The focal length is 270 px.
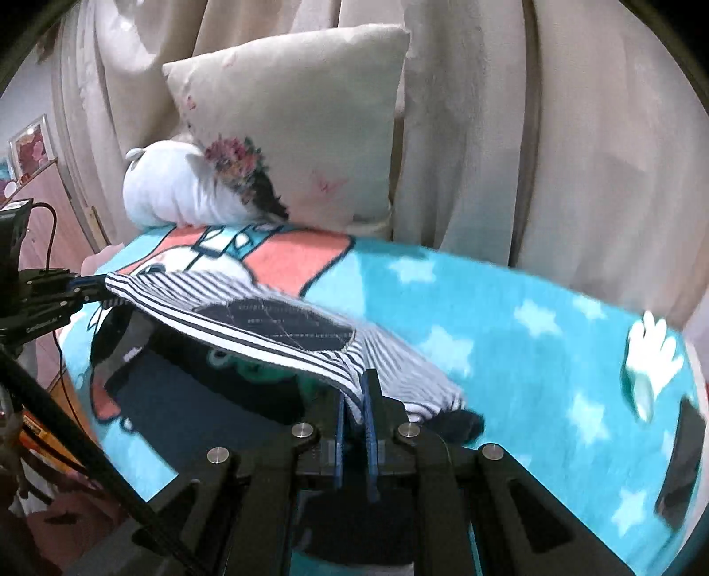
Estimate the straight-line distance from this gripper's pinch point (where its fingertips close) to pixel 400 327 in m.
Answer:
0.151

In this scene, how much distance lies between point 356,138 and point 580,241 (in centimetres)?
29.3

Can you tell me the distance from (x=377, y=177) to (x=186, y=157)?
0.388 m

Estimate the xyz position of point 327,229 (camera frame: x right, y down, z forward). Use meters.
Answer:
(-0.037, -0.110, 0.391)

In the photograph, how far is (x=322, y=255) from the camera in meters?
0.364

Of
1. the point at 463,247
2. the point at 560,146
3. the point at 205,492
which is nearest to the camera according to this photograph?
the point at 205,492

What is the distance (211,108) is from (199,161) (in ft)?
0.663

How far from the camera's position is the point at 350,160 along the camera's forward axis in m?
0.275

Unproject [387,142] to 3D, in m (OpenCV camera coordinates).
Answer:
(0.039, -0.183, 0.266)

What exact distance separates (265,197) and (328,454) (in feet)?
1.169

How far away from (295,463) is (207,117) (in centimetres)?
38.8

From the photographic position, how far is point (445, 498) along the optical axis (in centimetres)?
4.6

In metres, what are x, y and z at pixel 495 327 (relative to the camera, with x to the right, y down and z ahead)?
(0.151, 0.025, 0.257)

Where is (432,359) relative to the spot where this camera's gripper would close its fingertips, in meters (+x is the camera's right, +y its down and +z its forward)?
(0.073, 0.015, 0.112)

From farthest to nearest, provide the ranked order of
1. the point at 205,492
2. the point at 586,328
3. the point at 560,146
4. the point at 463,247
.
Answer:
the point at 463,247
the point at 586,328
the point at 560,146
the point at 205,492

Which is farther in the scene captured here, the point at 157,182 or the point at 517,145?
the point at 157,182

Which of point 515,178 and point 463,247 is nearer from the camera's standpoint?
point 515,178

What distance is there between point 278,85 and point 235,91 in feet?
0.217

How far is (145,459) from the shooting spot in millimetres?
172

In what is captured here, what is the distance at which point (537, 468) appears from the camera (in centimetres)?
15.3

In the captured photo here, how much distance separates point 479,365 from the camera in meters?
0.230

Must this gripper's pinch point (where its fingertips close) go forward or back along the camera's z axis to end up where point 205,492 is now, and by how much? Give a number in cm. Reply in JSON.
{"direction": "back", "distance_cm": 8.5}

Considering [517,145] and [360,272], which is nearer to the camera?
[517,145]

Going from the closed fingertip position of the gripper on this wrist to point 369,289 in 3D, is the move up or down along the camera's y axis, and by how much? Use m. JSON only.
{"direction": "up", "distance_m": 0.053}

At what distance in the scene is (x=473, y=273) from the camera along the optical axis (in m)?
0.317

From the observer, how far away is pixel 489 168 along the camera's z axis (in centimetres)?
24.1

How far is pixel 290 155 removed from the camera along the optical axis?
273 mm
